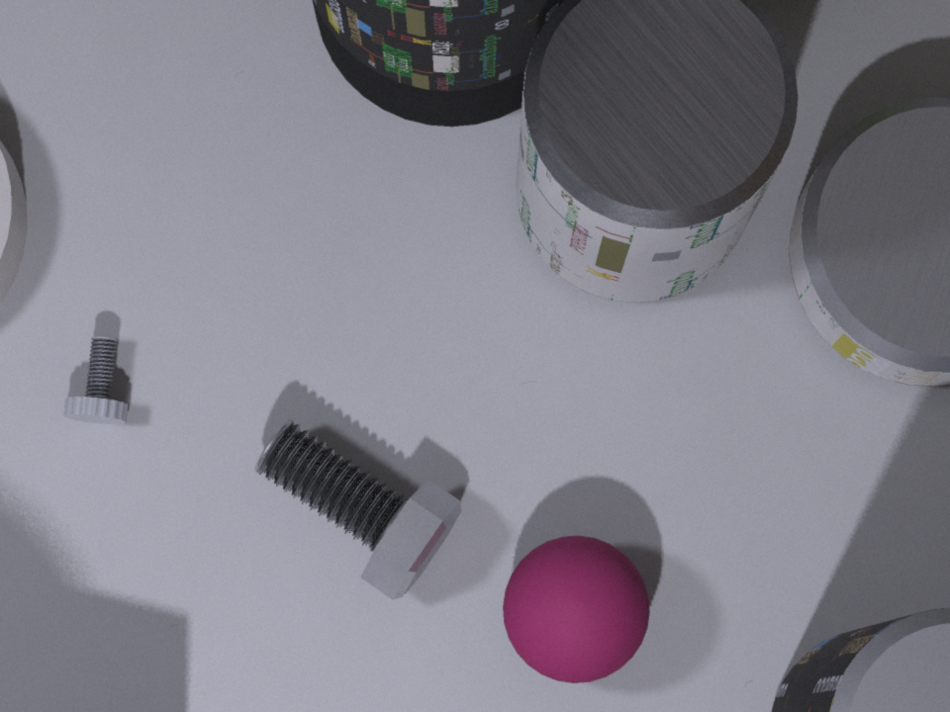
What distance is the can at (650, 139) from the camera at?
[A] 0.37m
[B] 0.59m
[B]
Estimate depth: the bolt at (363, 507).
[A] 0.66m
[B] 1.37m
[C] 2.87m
[A]
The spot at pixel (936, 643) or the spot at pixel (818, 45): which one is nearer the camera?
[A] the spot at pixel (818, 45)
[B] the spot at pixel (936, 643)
[B]
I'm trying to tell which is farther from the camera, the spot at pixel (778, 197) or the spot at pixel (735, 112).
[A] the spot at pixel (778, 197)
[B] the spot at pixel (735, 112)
[A]
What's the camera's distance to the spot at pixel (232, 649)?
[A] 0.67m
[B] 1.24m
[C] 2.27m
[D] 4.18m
[A]
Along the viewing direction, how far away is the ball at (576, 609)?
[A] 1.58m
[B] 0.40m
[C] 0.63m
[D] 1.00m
[C]
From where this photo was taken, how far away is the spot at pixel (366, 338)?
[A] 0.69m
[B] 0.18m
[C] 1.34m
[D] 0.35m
[A]
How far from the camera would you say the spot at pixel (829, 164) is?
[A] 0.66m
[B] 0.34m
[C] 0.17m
[A]
